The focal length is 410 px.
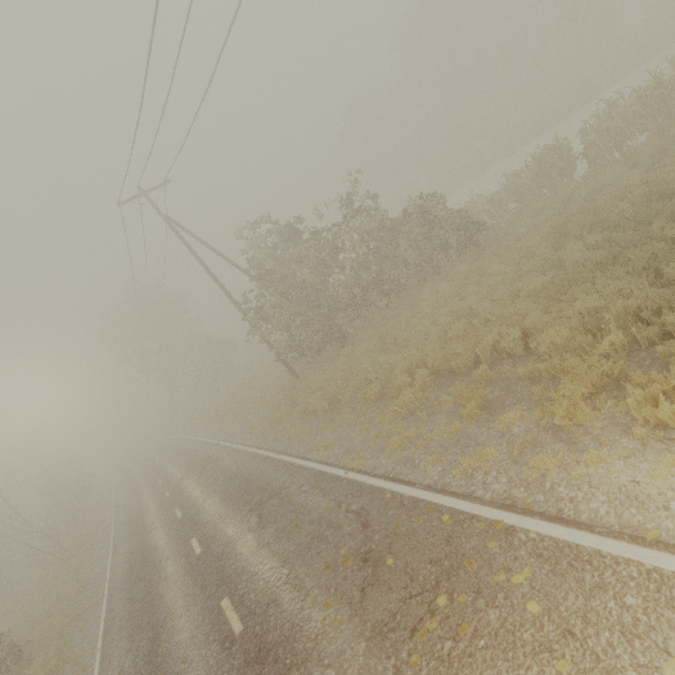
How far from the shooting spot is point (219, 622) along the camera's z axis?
798cm

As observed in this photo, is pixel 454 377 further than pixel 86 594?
No

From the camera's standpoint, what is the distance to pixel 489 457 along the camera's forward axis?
264 inches

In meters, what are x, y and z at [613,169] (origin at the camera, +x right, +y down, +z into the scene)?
(8.80, -5.32, 13.23)

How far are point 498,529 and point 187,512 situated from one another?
1393cm

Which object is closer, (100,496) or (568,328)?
(568,328)

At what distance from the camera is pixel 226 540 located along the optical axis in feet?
36.1

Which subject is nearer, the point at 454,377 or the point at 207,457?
the point at 454,377

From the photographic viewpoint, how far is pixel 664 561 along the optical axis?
375cm

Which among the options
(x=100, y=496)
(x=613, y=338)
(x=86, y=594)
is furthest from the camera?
(x=100, y=496)

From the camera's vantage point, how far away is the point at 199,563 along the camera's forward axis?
11.0m

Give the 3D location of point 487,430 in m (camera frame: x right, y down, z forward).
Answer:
(2.78, 1.72, 7.47)

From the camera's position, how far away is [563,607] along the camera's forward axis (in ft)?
13.0

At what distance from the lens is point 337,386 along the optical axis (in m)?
16.1

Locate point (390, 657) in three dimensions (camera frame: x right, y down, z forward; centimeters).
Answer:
(64, 389, 478)

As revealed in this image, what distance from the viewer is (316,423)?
47.4 ft

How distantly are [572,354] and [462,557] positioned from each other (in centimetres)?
410

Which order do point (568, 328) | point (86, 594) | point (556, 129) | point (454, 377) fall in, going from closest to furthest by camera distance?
point (568, 328) → point (454, 377) → point (86, 594) → point (556, 129)
